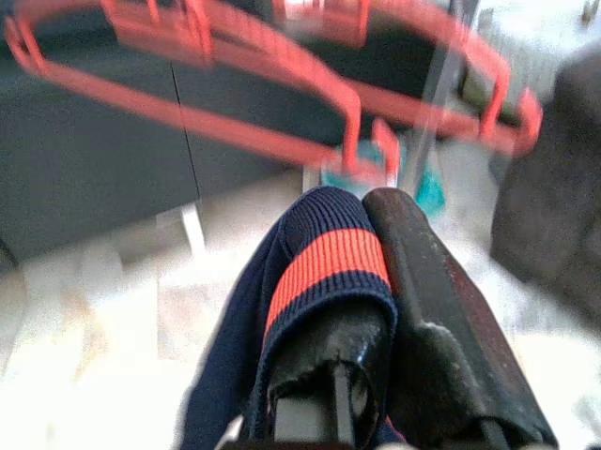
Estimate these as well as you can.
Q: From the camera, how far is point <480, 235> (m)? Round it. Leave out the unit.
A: 1.06
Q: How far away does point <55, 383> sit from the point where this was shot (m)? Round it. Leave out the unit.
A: 0.76
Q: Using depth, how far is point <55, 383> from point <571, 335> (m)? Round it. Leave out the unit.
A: 1.10
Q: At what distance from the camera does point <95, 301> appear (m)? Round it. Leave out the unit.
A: 0.90
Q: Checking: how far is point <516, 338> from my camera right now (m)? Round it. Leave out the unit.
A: 0.84
